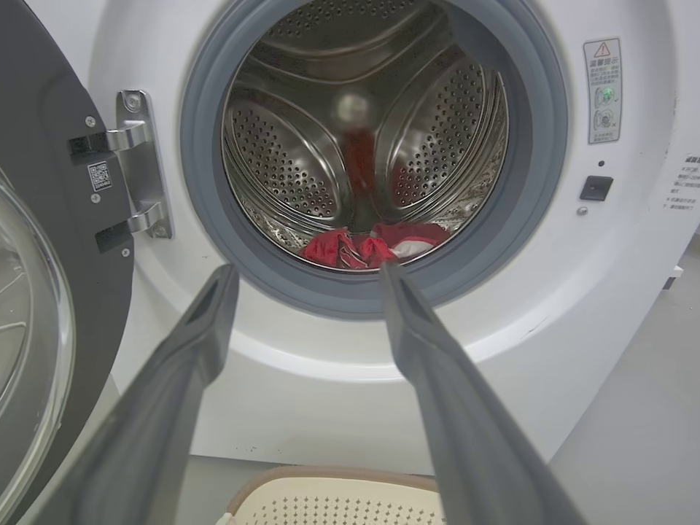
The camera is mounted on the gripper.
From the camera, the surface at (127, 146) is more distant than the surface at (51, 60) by 2.9 inches.
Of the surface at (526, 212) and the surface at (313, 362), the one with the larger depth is the surface at (313, 362).
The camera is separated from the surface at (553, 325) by 15.3 inches.
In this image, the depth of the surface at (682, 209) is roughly 12.7 inches.
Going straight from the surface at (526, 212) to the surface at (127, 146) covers 14.0 inches.
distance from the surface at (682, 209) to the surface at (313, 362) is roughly 15.3 inches
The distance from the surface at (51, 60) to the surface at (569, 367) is 21.7 inches.
